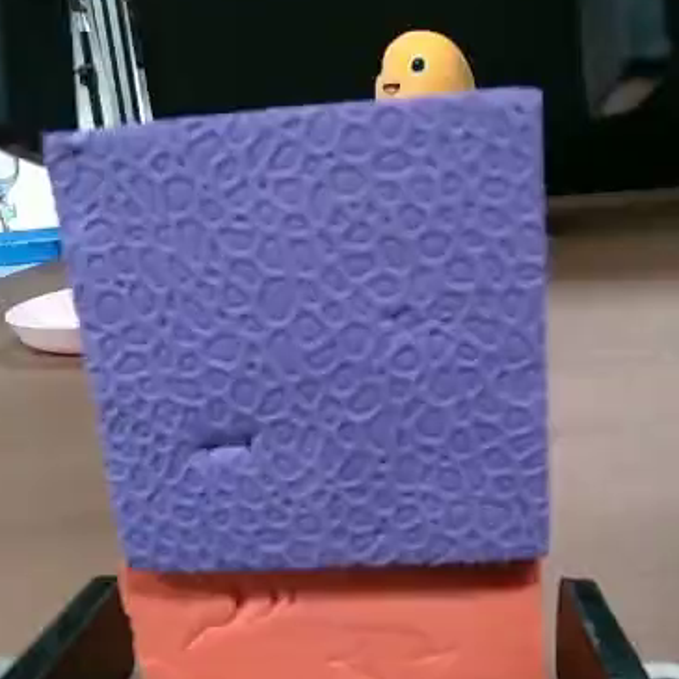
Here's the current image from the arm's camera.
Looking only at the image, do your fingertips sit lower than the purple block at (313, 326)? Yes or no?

yes

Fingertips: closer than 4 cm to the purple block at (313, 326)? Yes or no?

no

